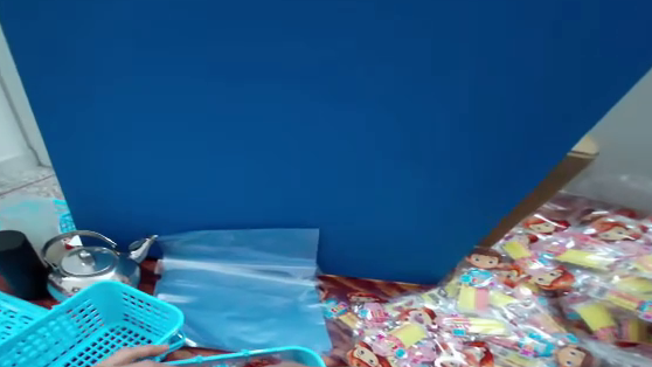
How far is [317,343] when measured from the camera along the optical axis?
0.466m

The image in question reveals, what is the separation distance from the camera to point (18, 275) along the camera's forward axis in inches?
15.91

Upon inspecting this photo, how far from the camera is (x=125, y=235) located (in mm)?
493

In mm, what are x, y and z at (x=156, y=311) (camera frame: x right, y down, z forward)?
(-199, 198, 386)

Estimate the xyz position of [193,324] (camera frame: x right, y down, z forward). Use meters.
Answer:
(-0.173, 0.251, 0.446)

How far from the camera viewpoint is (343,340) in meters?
0.486

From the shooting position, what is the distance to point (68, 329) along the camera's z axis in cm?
34.3

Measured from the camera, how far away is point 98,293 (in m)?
0.375

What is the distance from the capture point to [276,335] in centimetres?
46.2

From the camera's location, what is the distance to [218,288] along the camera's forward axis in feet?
1.710

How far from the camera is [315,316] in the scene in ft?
1.684

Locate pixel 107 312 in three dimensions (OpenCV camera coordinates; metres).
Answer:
(-0.273, 0.209, 0.391)
